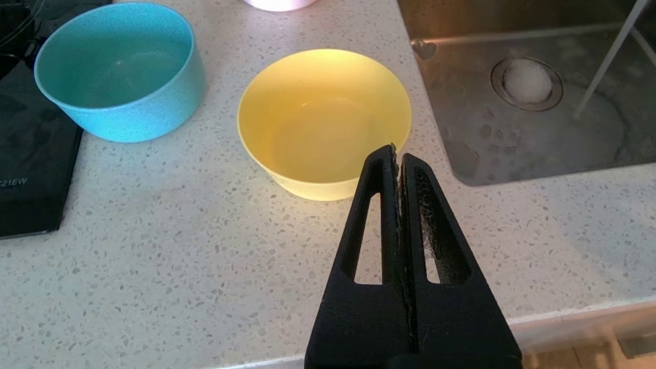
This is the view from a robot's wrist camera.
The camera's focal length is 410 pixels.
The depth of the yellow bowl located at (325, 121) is 33.3 cm.
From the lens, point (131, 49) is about 37.0 cm away.
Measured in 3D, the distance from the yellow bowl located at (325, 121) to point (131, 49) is 18.9 cm.
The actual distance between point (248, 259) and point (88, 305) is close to 10.5 cm.
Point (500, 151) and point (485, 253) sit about 31.9 cm from each other.
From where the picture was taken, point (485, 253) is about 27.6 cm away.
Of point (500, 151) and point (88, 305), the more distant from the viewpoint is point (500, 151).
